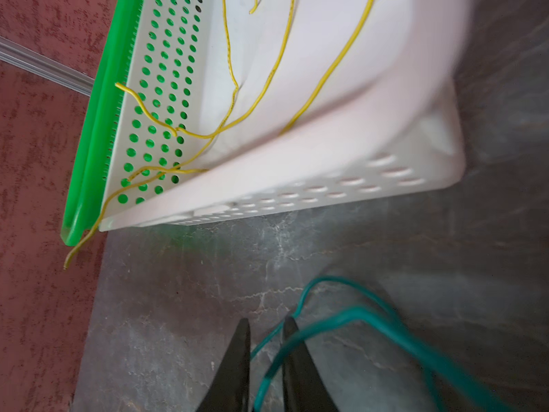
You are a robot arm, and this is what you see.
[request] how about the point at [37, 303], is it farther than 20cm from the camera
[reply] yes
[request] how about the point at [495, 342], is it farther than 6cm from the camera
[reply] yes
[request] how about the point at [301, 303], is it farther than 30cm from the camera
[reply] no
